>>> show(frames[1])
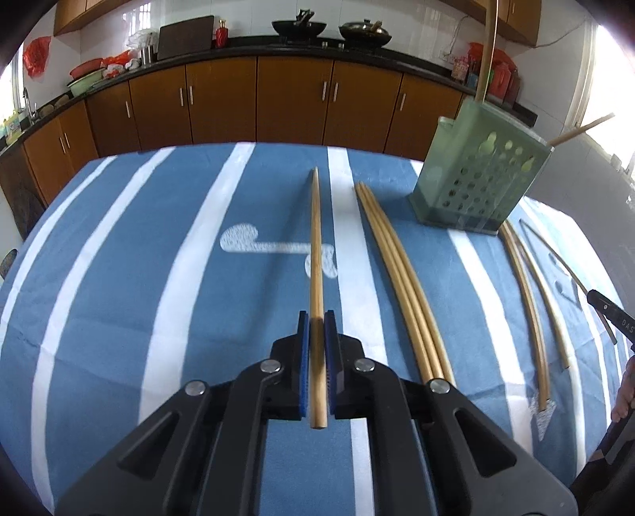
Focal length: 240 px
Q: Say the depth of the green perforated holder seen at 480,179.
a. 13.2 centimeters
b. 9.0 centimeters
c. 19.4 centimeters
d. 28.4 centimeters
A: c
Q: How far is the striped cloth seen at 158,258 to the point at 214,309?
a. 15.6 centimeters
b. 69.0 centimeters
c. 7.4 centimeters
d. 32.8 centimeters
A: c
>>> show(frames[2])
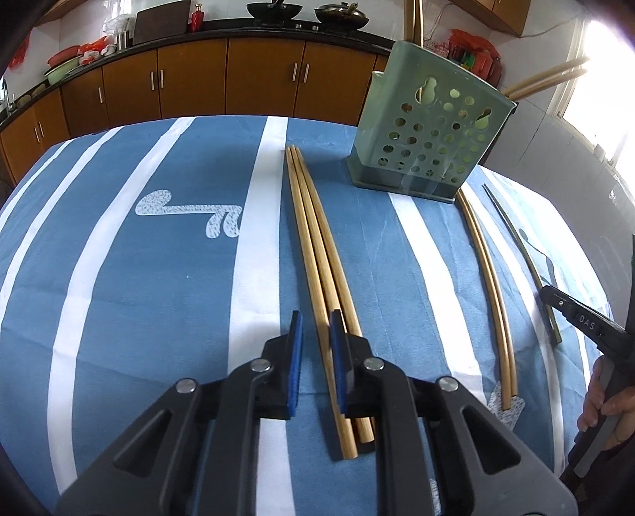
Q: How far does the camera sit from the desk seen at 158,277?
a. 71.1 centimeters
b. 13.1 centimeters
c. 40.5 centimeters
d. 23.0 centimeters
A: b
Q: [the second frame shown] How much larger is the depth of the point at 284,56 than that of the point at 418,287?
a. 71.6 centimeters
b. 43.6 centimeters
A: a
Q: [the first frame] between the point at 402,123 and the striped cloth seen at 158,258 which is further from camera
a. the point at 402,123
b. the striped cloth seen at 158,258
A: a
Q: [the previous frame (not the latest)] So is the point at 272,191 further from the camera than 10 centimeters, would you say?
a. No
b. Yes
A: b
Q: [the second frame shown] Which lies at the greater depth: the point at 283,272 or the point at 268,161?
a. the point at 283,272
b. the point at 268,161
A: b
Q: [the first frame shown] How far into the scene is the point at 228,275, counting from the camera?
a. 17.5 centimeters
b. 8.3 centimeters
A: a
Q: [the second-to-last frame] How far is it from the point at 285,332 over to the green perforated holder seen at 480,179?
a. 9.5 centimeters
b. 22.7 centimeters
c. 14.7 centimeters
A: b
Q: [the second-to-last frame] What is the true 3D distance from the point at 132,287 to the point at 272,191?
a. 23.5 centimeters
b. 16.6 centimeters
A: b
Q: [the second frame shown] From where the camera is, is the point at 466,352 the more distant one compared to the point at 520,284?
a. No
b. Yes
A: a
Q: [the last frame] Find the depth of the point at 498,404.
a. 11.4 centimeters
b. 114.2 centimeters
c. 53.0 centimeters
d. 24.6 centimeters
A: a
